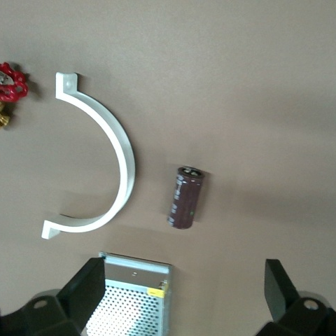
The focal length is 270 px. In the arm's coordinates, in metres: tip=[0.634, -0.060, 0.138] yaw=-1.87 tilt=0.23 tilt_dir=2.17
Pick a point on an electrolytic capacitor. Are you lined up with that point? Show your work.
Electrolytic capacitor: at (185, 197)
Going straight down, the gripper lands at: (211, 192)
Gap right in the image ≈ -0.023 m
Gap up in the image ≈ 0.002 m
Image right, in the arm's axes = (cos(yaw), sin(yaw)) = (cos(-1.87), sin(-1.87)) = (-0.295, -0.956)
Image up, in the arm's axes = (-sin(yaw), cos(yaw)) = (0.956, -0.295)
Move = gap right · image right + gap up · image up = -0.023 · (-0.295, -0.956) + 0.002 · (0.956, -0.295) = (0.009, 0.021) m
New position = tip + move = (0.634, -0.060) + (0.009, 0.021) = (0.643, -0.039) m
Length of the move = √(0.009² + 0.021²) = 0.023 m
Lined up (within 0.02 m)? 0.023 ≥ 0.02, so no
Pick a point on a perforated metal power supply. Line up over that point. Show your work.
Perforated metal power supply: at (130, 302)
Going straight down, the gripper lands at: (211, 192)
Gap right in the image ≈ -0.094 m
Gap up in the image ≈ -0.130 m
Image right, in the arm's axes = (cos(yaw), sin(yaw)) = (cos(-1.87), sin(-1.87)) = (-0.295, -0.956)
Image up, in the arm's axes = (-sin(yaw), cos(yaw)) = (0.956, -0.295)
Move = gap right · image right + gap up · image up = -0.094 · (-0.295, -0.956) + (-0.130) · (0.956, -0.295) = (-0.097, 0.128) m
New position = tip + move = (0.634, -0.060) + (-0.097, 0.128) = (0.537, 0.068) m
Length of the move = √((-0.097)² + 0.128²) = 0.161 m
Lined up before moving (within 0.02 m)? 0.161 ≥ 0.02, so no
